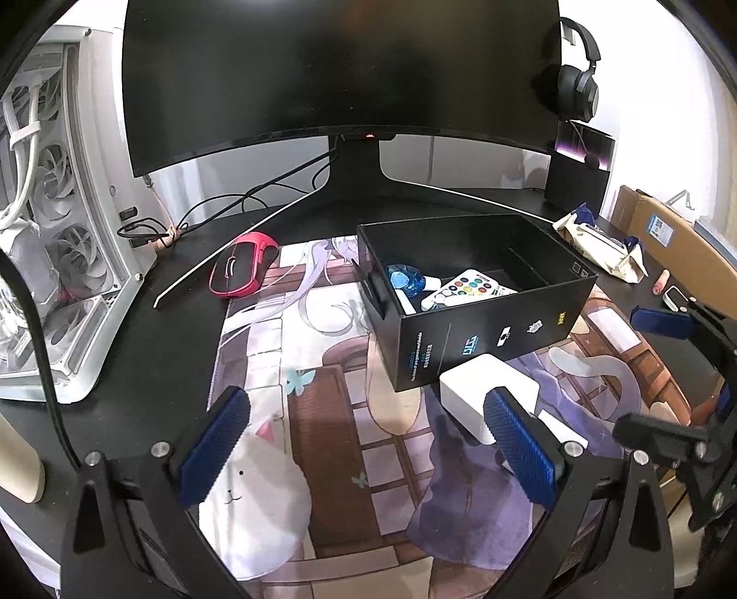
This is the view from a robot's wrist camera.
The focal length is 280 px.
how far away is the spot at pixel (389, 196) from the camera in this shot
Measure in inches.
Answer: 18.9 inches
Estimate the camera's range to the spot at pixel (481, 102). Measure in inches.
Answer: 10.8 inches
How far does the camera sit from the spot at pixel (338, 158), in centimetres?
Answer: 42.1 centimetres
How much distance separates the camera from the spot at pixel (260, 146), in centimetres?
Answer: 43.0 centimetres
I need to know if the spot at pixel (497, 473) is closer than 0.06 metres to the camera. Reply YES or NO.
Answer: NO
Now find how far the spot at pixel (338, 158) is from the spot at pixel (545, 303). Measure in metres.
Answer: 0.390 metres
